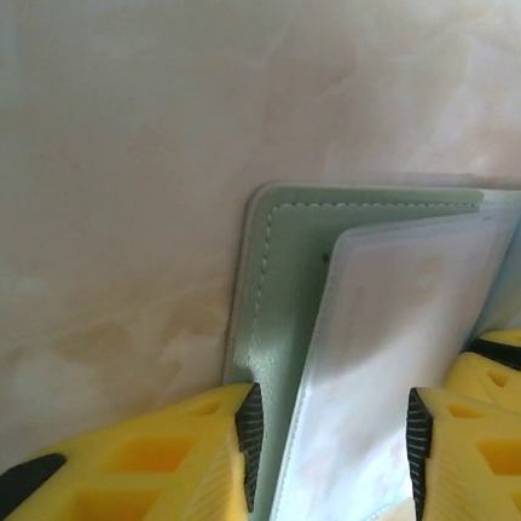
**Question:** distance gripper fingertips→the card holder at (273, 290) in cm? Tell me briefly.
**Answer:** Roughly 2.8 cm.

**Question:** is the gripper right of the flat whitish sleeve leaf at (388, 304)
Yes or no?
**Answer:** No

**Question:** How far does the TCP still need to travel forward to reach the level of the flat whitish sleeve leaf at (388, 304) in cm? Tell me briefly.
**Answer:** 1.4 cm ahead.

